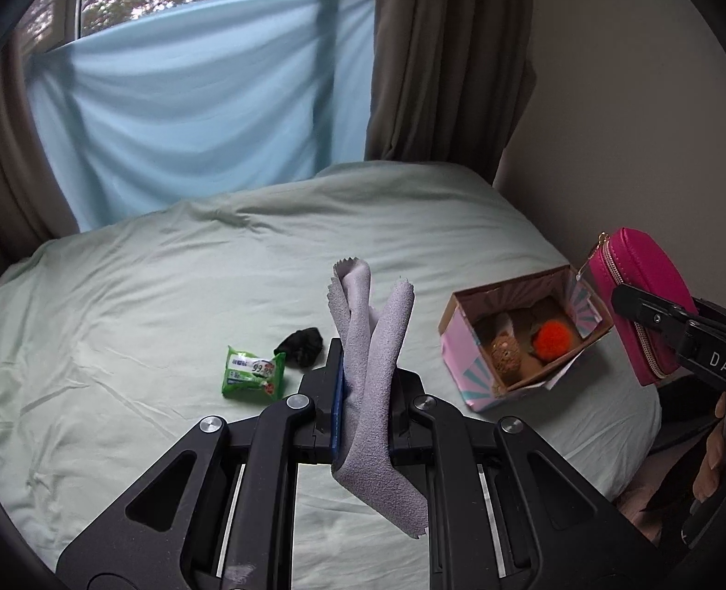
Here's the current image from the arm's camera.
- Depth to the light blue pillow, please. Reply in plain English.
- This photo doesn't show any light blue pillow.
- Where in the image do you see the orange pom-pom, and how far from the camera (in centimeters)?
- (552, 341), 41.3 centimeters
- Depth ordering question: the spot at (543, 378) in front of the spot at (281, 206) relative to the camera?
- Yep
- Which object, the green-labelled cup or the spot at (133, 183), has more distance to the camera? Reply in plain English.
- I can't tell, because I don't see any green-labelled cup.
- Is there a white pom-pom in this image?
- Nope
